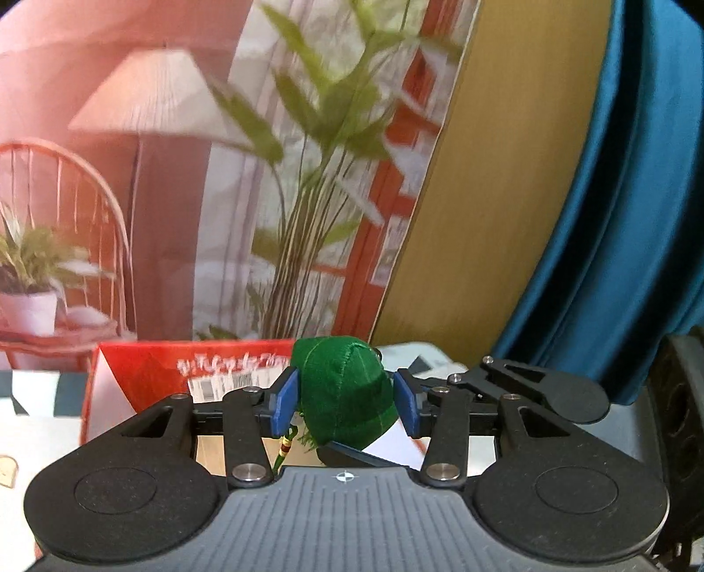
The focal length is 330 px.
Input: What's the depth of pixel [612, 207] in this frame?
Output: 42.9 centimetres
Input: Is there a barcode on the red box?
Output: Yes, there is one.
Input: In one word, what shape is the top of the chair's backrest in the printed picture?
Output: Curved
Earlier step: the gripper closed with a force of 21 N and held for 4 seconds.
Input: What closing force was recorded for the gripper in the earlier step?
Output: 21 N
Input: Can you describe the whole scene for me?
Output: A black gripper with blue fingertips holds a soft fabric item in front of an open box on a table. Behind it hangs a backdrop printed with a room scene, including a lamp, a chair and plants. A brown panel and a curtain stand to the right.
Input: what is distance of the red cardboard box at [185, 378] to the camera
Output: 34.0 centimetres
